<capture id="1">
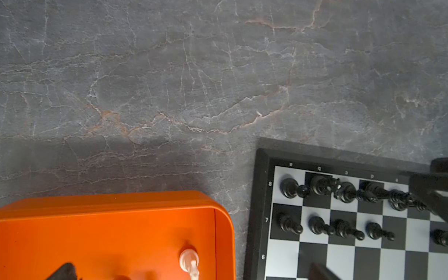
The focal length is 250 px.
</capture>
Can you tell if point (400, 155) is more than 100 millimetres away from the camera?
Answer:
Yes
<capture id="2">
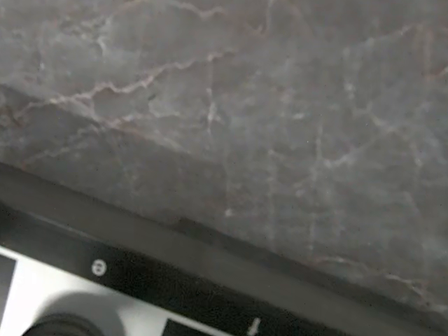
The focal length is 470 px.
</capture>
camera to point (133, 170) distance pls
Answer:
Around 103 millimetres.
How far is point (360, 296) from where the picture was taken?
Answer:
I'd estimate 102 millimetres.
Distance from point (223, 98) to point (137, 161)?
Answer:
Roughly 22 millimetres.
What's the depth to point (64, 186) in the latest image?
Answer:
It's about 102 millimetres away.
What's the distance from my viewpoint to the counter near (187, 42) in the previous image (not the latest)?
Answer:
Looks like 240 millimetres.
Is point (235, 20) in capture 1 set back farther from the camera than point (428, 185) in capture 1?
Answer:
Yes
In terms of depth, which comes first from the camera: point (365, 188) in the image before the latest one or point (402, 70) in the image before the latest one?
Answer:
Point (365, 188) in the image before the latest one, it seems.
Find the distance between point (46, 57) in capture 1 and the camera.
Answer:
199 millimetres, roughly.
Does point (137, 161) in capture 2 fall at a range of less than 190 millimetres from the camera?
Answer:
Yes
